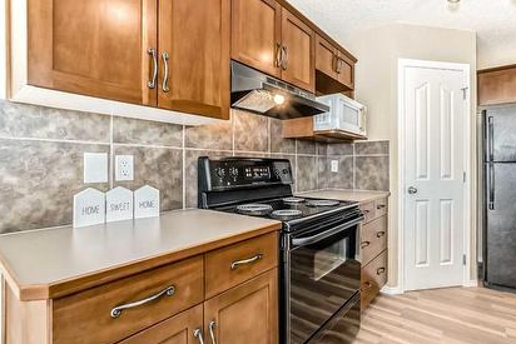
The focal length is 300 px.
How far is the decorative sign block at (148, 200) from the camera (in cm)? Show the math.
Edges: (146, 184), (146, 218)
Actual size ≈ 15.3 cm
Size in the image = 218 - 184 = 34 px
Distance from the camera = focal length * actual size / size in the image = 300 * 15.3 / 34 = 135.0 cm
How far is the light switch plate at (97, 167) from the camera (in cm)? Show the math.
Edges: (95, 152), (95, 183)
Actual size ≈ 13.0 cm
Size in the image = 183 - 152 = 31 px
Distance from the camera = focal length * actual size / size in the image = 300 * 13.0 / 31 = 125.8 cm
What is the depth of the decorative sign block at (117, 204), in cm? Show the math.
Edges: (119, 186), (119, 221)
Actual size ≈ 14.9 cm
Size in the image = 221 - 186 = 35 px
Distance from the camera = focal length * actual size / size in the image = 300 * 14.9 / 35 = 127.7 cm
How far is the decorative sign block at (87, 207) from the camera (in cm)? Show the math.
Edges: (89, 187), (89, 226)
Actual size ≈ 15.4 cm
Size in the image = 226 - 187 = 39 px
Distance from the camera = focal length * actual size / size in the image = 300 * 15.4 / 39 = 118.5 cm
